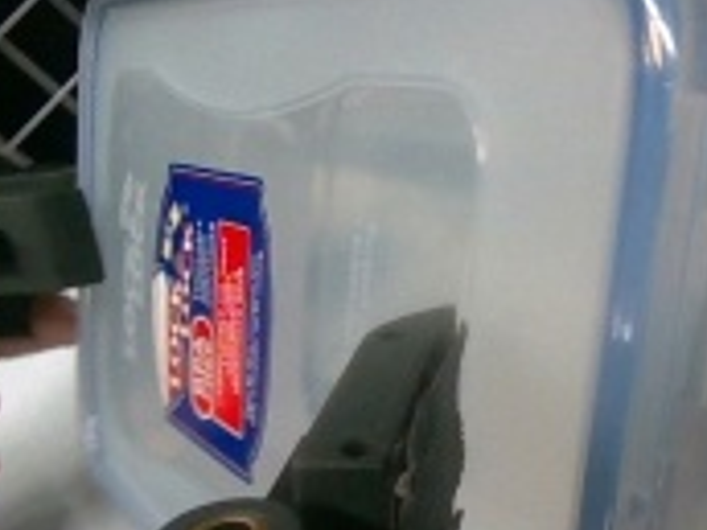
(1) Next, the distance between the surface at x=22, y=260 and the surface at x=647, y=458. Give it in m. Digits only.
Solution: 0.196
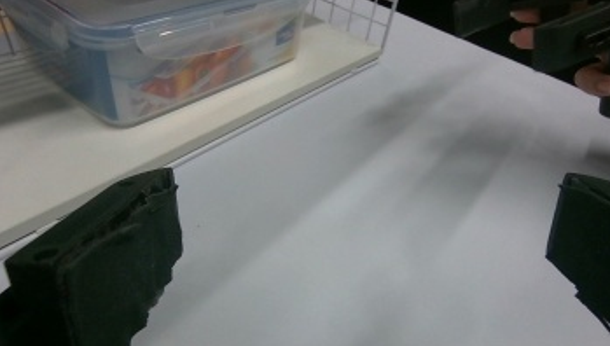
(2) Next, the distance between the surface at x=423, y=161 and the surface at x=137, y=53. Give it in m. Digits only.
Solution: 0.207
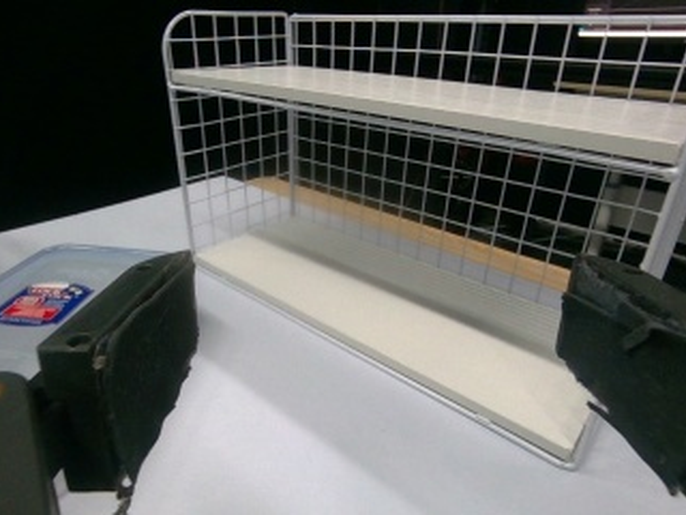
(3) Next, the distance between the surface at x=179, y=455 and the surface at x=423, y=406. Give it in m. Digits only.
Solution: 0.166
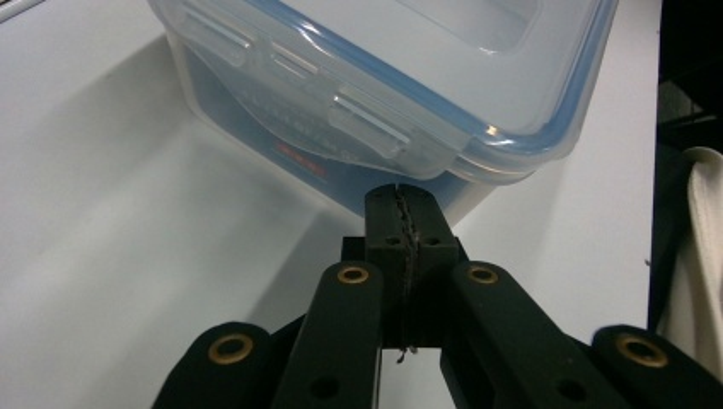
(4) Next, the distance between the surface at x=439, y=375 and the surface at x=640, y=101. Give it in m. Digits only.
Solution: 0.202
